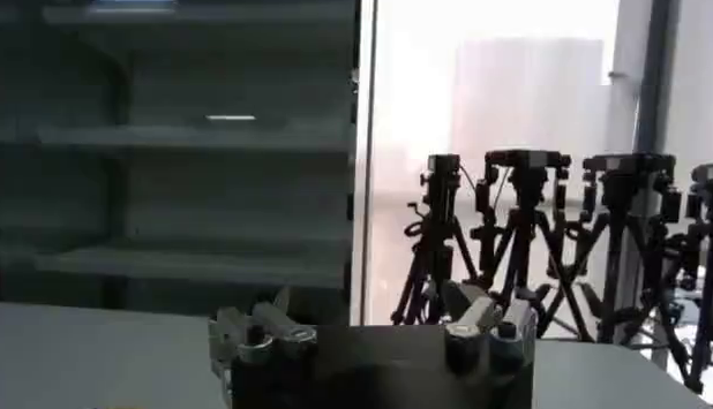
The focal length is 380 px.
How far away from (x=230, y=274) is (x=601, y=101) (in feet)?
4.973

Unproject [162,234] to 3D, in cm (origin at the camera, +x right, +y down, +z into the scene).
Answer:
(-73.1, 11.3, 143.3)

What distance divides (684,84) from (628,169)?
2.311 ft

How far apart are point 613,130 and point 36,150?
199.4 centimetres

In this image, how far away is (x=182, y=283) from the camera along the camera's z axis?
1407 mm

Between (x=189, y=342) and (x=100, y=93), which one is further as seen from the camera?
(x=100, y=93)

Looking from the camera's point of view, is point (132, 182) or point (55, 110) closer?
point (55, 110)

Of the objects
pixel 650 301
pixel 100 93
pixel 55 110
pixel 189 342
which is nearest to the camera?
pixel 189 342

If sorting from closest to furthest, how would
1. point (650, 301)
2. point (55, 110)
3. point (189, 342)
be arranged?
point (189, 342) < point (650, 301) < point (55, 110)

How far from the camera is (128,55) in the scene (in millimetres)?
1409

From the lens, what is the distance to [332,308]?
53.71 inches

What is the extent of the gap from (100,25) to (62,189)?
20.11 inches

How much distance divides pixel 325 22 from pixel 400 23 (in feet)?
1.717

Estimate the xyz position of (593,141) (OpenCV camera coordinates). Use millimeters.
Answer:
(948, -253, 1515)

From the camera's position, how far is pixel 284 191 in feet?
4.539

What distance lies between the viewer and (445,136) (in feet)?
4.938

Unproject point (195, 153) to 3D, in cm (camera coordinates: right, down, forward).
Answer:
(-59.0, -18.5, 140.5)

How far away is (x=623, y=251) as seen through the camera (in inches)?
43.32

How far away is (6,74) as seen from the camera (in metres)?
1.021

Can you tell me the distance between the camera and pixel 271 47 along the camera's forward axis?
1283mm

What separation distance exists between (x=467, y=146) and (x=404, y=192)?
0.330m

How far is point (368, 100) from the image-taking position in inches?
56.24

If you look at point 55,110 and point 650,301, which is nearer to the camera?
point 650,301
